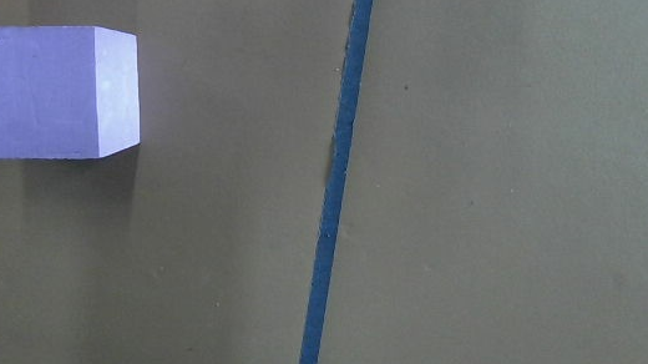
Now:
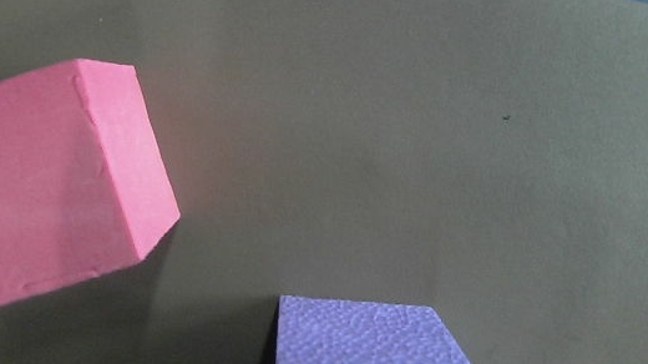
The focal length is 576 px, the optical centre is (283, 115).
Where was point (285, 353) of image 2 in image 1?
out of view
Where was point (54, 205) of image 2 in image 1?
out of view
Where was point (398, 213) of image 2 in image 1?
out of view
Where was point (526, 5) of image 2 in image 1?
out of view
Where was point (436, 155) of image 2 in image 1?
out of view
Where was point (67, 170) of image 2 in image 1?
out of view
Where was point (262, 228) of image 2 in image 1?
out of view
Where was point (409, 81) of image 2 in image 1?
out of view
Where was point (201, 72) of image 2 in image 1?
out of view
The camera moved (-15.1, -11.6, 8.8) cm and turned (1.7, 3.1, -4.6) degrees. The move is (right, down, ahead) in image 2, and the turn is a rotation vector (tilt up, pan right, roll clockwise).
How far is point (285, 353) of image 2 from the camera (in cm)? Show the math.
Match in image 1: out of view, so can't triangulate
Depth ≈ 17.5 cm
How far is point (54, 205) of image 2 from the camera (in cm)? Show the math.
Match in image 1: out of view, so can't triangulate
Depth ≈ 16.5 cm
